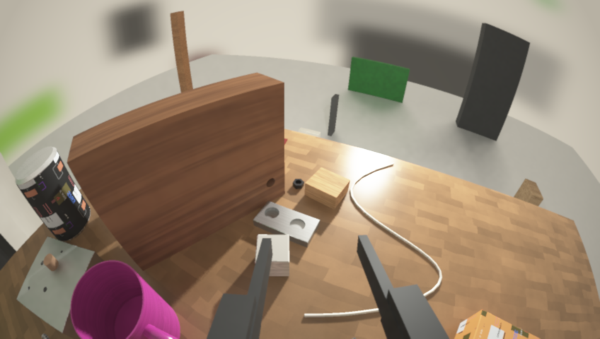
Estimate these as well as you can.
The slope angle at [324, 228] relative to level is 0°.
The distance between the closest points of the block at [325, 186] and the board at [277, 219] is 3.1 centimeters.
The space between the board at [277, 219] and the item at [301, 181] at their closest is 4.2 centimeters.
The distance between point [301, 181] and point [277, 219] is 7.4 centimeters.
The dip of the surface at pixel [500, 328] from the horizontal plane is 0°.
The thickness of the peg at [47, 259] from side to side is 1.6 centimeters.
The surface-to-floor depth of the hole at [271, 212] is 0.5 centimeters.
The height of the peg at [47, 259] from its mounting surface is 1.2 centimeters.
